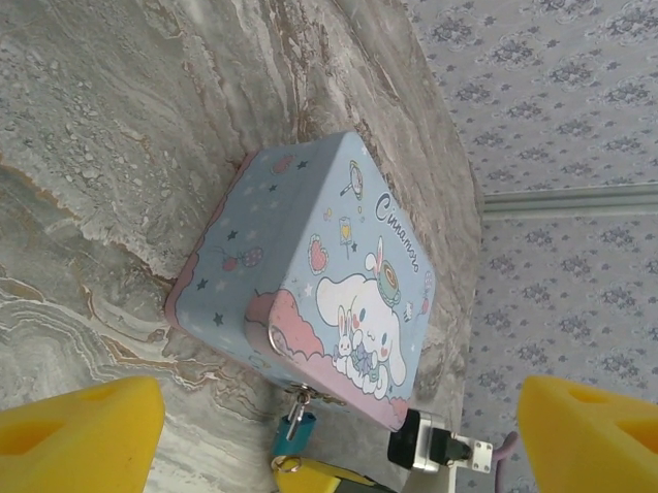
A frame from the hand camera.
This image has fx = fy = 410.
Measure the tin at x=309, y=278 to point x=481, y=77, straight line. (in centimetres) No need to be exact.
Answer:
52 cm.
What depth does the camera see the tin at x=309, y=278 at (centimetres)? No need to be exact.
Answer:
19 cm.
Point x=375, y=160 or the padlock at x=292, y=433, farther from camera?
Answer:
Point x=375, y=160.
